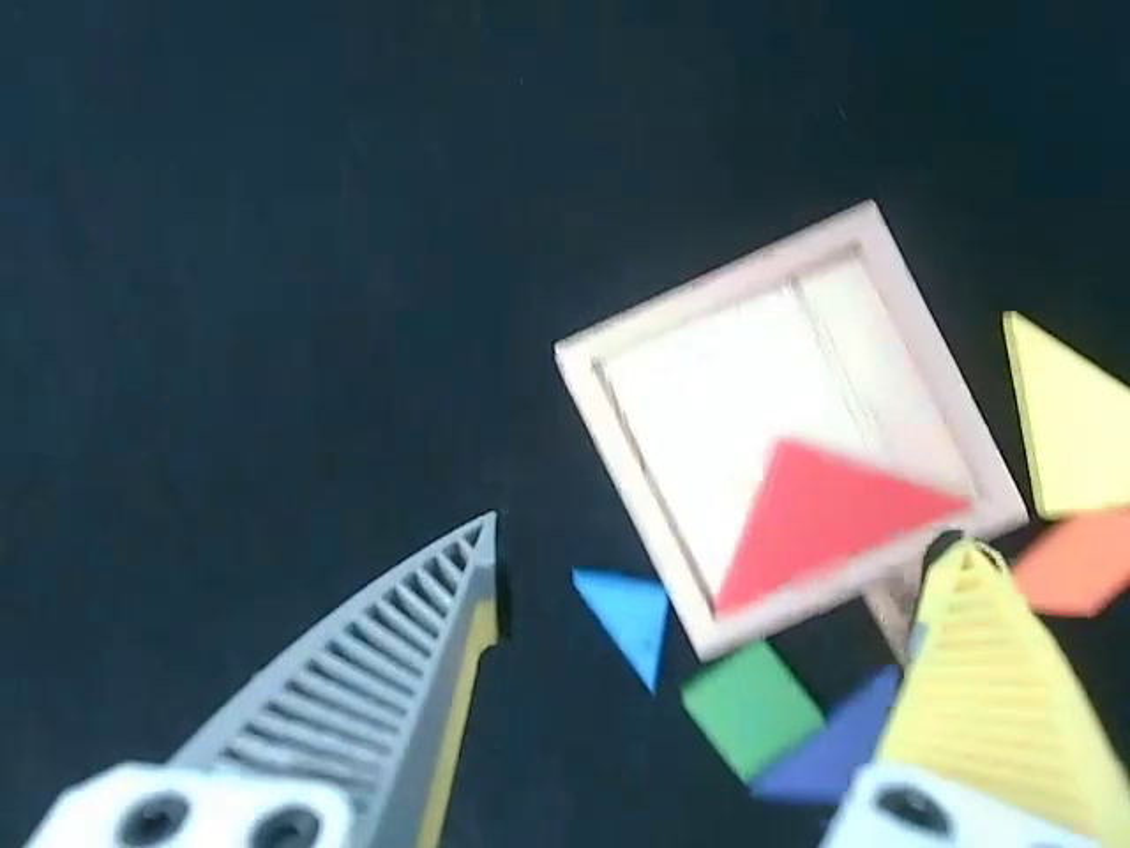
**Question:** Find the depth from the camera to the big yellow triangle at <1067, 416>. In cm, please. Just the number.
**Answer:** 27.5

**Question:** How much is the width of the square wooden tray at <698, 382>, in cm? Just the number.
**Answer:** 12.1

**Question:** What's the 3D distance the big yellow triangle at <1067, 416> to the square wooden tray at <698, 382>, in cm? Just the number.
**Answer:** 12.5

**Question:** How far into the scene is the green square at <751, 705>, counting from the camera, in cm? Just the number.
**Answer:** 27.5

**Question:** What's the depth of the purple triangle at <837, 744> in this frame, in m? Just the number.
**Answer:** 0.276

